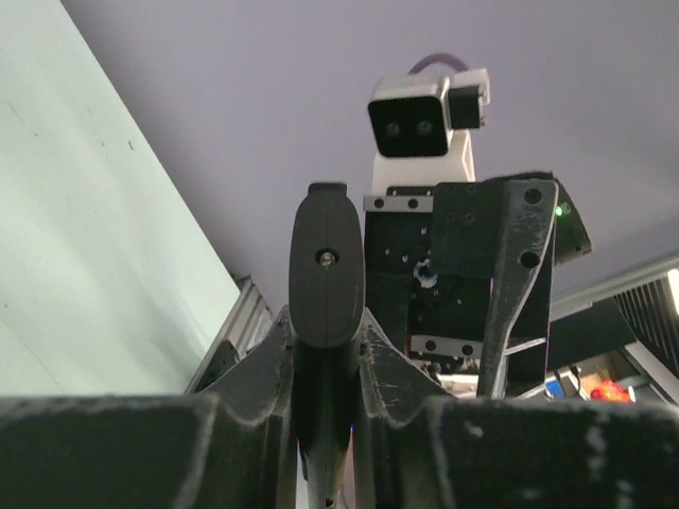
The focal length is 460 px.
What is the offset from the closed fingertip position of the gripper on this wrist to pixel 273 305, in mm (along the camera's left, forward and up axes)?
(133, 786, -86)

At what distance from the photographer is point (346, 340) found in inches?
3.21

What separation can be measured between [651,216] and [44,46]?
102.2 centimetres

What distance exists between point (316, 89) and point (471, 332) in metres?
0.628

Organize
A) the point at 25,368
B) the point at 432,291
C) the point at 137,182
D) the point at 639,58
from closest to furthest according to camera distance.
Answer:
the point at 432,291 → the point at 25,368 → the point at 137,182 → the point at 639,58

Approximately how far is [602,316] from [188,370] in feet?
2.876

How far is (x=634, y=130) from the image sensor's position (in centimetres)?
78.1

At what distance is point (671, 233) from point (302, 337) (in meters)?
0.984

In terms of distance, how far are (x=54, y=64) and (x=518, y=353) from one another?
0.690 meters

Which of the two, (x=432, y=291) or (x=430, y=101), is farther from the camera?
(x=432, y=291)

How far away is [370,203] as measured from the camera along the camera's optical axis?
26.7 centimetres

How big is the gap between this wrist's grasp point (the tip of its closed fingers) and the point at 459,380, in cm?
13.4

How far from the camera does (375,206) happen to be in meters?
0.266

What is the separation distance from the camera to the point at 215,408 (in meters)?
0.041

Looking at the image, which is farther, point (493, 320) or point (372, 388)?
point (493, 320)

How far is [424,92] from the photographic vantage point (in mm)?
237

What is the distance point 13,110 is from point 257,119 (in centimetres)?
37.4

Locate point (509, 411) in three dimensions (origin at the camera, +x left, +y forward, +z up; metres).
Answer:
(-0.013, 0.034, -0.012)

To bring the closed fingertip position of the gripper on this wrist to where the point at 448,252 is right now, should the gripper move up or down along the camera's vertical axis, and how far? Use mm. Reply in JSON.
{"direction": "up", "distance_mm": 20}

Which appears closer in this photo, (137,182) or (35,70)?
(35,70)

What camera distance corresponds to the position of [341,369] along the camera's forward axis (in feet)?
0.282

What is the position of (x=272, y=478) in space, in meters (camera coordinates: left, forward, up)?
(0.009, 0.058, -0.029)

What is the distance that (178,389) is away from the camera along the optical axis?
585 mm

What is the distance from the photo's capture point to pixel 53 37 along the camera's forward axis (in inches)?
25.11

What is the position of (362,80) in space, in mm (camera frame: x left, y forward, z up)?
(-38, 770, 295)

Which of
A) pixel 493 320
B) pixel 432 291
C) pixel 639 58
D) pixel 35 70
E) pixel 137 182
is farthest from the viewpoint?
pixel 639 58

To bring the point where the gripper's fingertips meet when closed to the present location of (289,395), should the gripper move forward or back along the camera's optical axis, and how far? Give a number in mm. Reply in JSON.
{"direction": "back", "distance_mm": 70}
